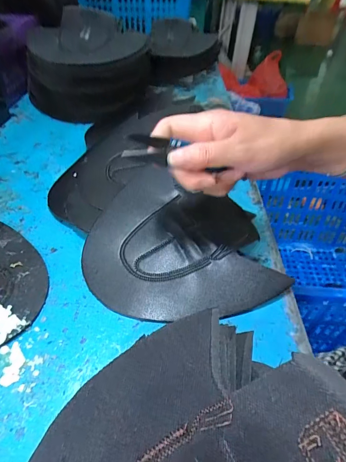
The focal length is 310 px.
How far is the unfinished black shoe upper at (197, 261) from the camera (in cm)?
30.3
